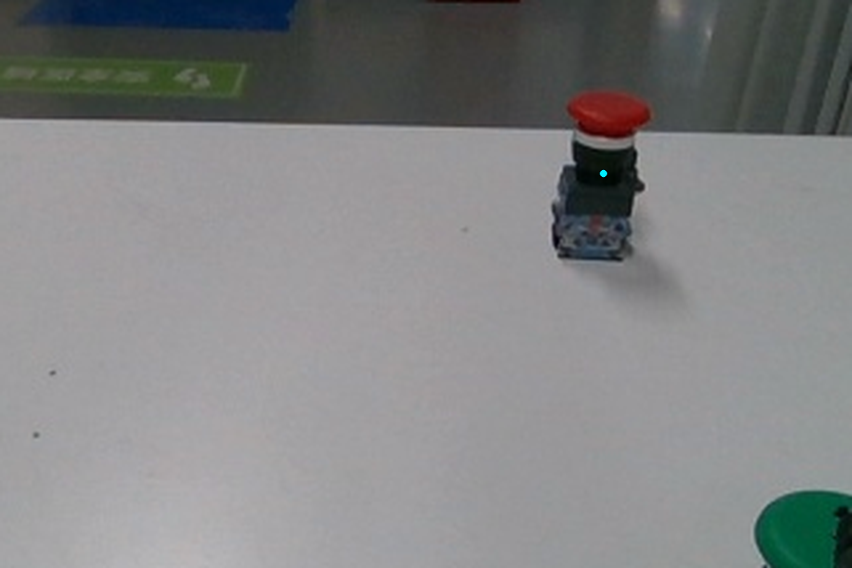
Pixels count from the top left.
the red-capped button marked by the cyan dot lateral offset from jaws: 0.137m to the right
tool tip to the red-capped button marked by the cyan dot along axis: 0.380m
